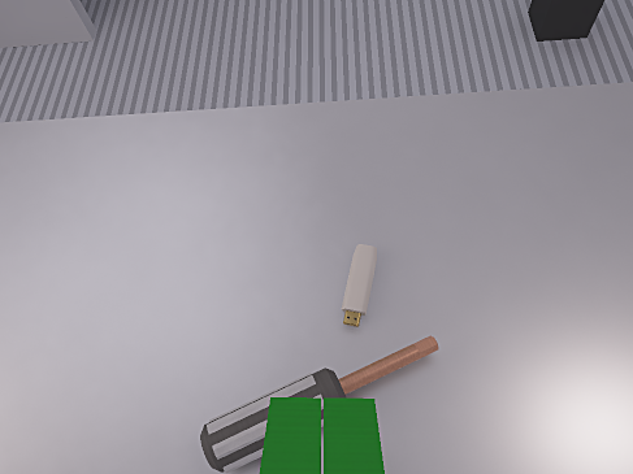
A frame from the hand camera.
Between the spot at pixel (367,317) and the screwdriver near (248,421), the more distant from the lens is the spot at pixel (367,317).
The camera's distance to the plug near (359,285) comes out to 25.9cm.
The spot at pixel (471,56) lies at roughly 155.4cm from the camera.
